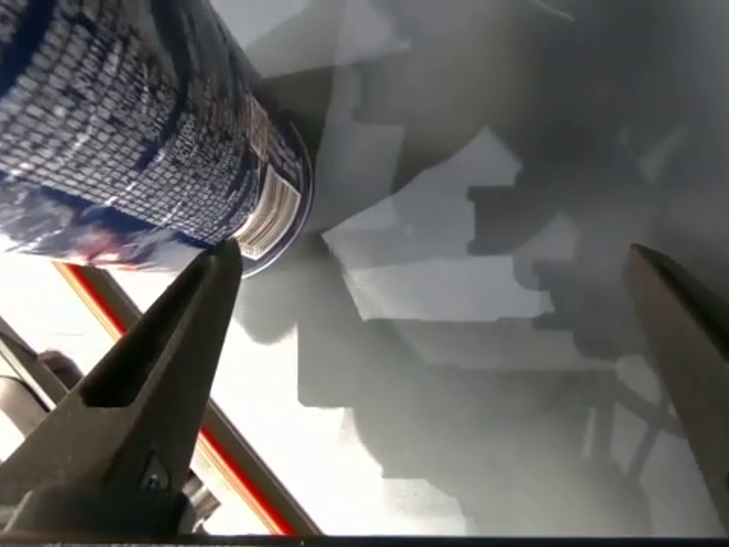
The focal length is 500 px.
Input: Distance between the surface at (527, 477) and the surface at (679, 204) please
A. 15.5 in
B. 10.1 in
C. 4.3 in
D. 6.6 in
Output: C. 4.3 in
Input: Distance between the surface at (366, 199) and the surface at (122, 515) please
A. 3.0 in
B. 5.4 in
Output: B. 5.4 in
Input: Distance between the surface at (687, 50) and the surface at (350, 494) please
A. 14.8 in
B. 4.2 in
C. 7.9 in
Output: C. 7.9 in
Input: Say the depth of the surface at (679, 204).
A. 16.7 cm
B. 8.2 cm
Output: A. 16.7 cm
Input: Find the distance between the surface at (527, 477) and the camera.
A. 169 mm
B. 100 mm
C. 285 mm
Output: A. 169 mm
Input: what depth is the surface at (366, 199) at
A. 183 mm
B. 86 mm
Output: A. 183 mm
